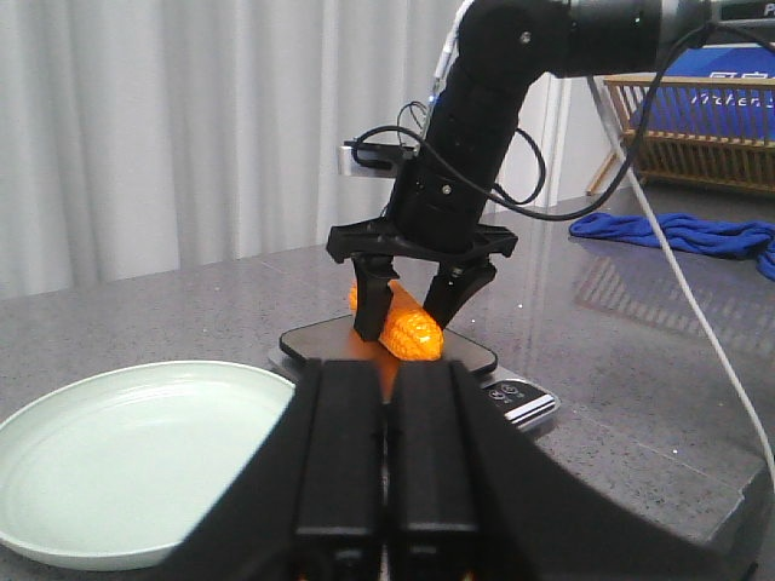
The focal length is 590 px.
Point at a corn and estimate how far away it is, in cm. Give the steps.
Position in the image: (408, 334)
Opposite edges: (386, 347), (424, 310)
Span in pixels = √((424 − 386)² + (347 − 310)²) = 53 px
Real span ≈ 4.1 cm
Distance from the camera = focal length × real span ÷ span in pixels = 590 × 4.1 ÷ 53 = 45.6 cm
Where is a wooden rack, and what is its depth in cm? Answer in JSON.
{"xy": [695, 122], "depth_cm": 127.1}
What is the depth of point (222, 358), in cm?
51.9
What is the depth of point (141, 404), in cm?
42.9
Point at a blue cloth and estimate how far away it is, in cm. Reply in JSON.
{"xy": [678, 229], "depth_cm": 93.3}
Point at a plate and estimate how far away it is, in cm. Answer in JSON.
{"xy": [109, 465], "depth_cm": 37.1}
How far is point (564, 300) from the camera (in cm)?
68.5
